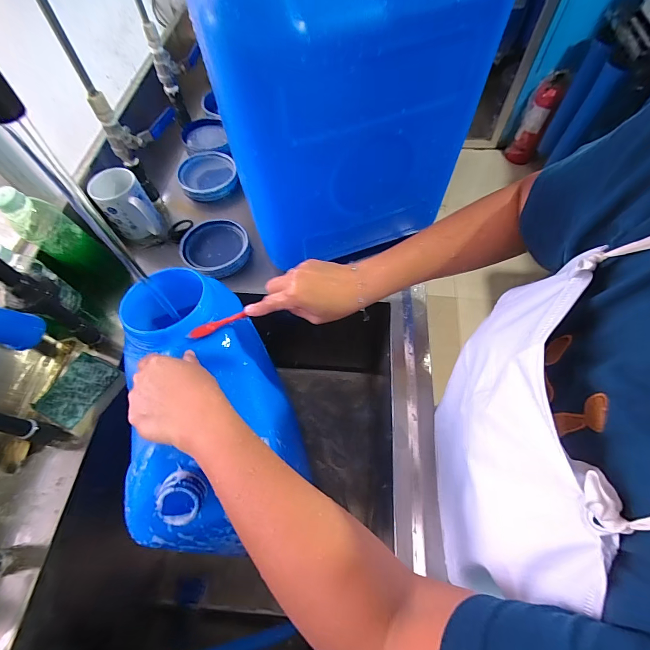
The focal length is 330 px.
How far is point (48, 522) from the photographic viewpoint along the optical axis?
0.42 m

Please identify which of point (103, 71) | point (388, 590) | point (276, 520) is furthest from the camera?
point (103, 71)

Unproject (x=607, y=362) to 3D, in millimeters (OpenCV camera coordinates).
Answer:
(161, 22, 190)

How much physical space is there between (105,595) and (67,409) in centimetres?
30.1

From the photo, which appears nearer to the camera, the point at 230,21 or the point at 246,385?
the point at 230,21

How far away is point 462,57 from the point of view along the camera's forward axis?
369 mm

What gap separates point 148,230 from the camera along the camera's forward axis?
2.062ft

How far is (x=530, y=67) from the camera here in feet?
6.01

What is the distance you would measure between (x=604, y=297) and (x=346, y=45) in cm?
30.8

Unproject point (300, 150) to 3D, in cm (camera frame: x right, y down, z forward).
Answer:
(-2.8, -20.0, 38.3)

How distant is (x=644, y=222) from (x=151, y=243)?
2.271 feet

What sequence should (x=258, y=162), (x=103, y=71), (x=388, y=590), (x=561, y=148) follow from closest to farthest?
1. (x=388, y=590)
2. (x=258, y=162)
3. (x=103, y=71)
4. (x=561, y=148)

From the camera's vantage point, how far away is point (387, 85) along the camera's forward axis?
0.35m

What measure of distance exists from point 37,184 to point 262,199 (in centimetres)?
47.2

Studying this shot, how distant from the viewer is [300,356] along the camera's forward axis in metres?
0.88

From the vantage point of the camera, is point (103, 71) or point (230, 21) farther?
point (103, 71)

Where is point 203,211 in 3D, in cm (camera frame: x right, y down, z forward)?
(-25.8, -23.8, 70.6)

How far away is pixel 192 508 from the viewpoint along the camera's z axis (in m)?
0.29

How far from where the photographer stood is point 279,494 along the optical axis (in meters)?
0.25

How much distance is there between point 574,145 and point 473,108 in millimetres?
1597

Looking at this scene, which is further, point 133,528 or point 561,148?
point 561,148

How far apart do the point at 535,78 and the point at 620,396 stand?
2.34 meters

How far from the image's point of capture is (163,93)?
2.398 ft
